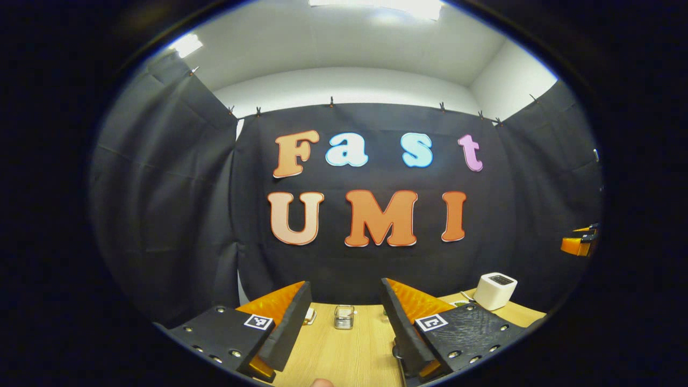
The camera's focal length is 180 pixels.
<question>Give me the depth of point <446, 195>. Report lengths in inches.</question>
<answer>30.3</answer>
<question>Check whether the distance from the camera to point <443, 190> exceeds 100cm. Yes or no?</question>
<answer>No.</answer>
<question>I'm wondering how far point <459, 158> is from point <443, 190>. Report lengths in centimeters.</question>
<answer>24.1</answer>
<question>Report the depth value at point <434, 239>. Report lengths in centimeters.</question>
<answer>76.2</answer>
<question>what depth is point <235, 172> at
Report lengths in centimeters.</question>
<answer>89.4</answer>
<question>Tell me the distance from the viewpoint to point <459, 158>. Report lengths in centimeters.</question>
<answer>78.1</answer>
